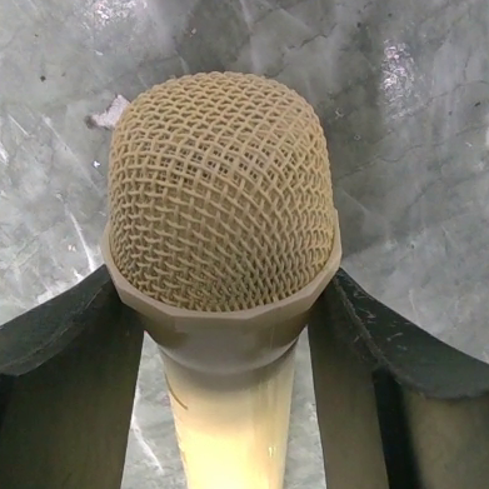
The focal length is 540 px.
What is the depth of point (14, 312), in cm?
17.2
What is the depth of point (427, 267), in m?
0.151
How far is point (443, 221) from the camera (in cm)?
14.1
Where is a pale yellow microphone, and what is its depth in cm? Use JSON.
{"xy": [221, 247], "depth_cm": 8.9}
